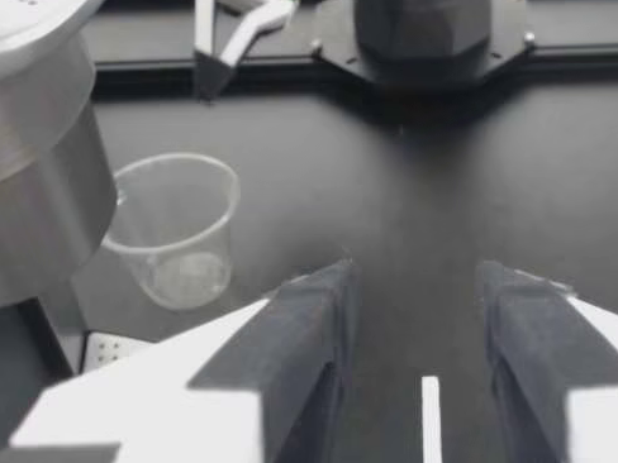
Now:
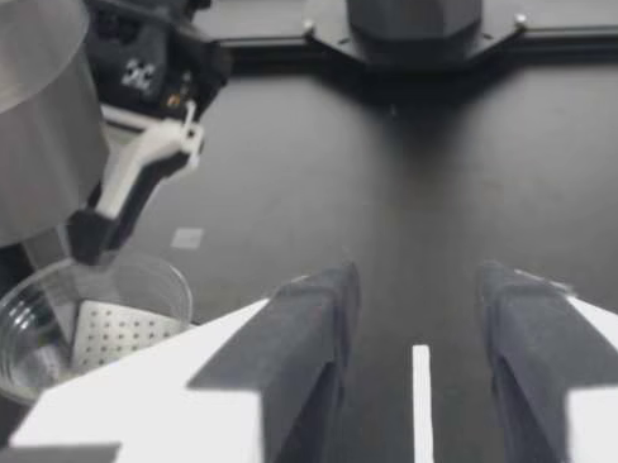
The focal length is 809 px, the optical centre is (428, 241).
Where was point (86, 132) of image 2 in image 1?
[96, 182]
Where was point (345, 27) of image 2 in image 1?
[352, 46]
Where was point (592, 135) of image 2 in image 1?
[601, 157]
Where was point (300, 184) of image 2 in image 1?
[308, 207]
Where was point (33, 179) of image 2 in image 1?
[40, 237]
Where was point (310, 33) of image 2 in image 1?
[318, 52]
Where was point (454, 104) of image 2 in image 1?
[462, 124]
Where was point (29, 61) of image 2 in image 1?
[35, 125]
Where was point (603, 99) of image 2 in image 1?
[612, 118]
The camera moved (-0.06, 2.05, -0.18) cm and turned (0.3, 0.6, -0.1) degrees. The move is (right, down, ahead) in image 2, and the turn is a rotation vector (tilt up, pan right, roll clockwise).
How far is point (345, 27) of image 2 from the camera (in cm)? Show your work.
In image 1: (352, 46)
Lens distortion: small
Without the rotation = (352, 46) rotated by (-0.3, -0.6, 0.1) degrees = (344, 50)
Disparity in y = 50 - 27 = 23 px
Pixels from centre = 50 - 241 = -191 px
Depth = (focal length · move down - pixels from centre · move ahead) / disparity = (809 · 2.05 - (-191) · (-0.18)) / 23 = (1658.45 - 34.38) / 23 = 1624.07 / 23 = 70.6 cm
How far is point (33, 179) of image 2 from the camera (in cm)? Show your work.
In image 1: (40, 237)
Lens distortion: small
Without the rotation = (40, 237) rotated by (-0.3, -0.6, 0.1) degrees = (30, 241)
Disparity in y = 241 - 179 = 62 px
Pixels from centre = 241 - 241 = 0 px
Depth = (focal length · move down - pixels from centre · move ahead) / disparity = (809 · 2.05 - 0 · (-0.18)) / 62 = (1658.45 - 0) / 62 = 1658.45 / 62 = 26.7 cm
